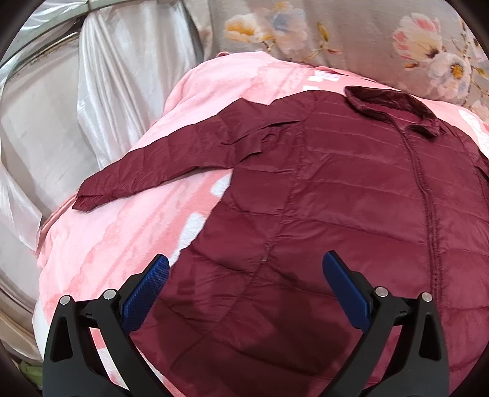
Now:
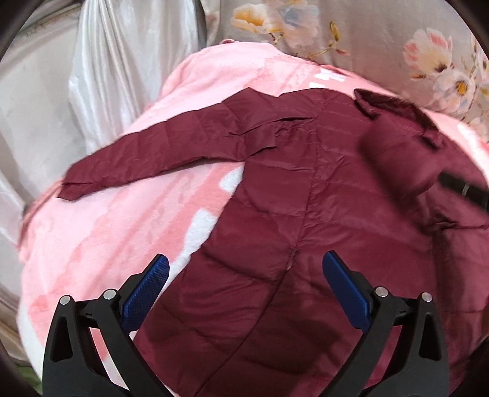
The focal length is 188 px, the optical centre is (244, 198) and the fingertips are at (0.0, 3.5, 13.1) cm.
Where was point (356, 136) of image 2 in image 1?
[344, 134]
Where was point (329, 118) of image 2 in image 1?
[317, 119]
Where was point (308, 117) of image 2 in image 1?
[296, 121]
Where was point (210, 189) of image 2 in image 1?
[202, 194]
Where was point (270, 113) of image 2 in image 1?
[258, 121]
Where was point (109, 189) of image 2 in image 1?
[119, 199]
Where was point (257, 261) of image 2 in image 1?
[236, 255]
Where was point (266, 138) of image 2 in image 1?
[253, 145]
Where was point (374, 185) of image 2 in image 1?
[358, 180]
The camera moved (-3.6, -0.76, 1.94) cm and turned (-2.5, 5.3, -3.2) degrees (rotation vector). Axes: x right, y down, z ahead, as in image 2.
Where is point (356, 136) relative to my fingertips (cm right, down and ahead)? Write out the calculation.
Match in image 1: (344, 134)
Lens distortion: too large to triangulate
Depth ~ 24.2 cm
Right of the camera ~ 17.3 cm
Down from the camera ~ -9.5 cm
Offset = (right, down, depth) - fingertips = (17.3, -9.5, 24.2) - (0.0, 3.5, 13.1) = (17.3, -13.0, 11.1) cm
Is that point where the fingertips would close? no
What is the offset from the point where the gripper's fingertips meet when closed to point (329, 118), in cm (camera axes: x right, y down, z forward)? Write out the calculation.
Match in image 1: (317, 119)
Lens distortion: too large to triangulate
Depth ~ 27.7 cm
Right of the camera ~ 14.4 cm
Down from the camera ~ -13.7 cm
Offset = (right, down, depth) - fingertips = (14.4, -13.7, 27.7) - (0.0, 3.5, 13.1) = (14.4, -17.2, 14.6) cm
Is that point where the fingertips would close? no
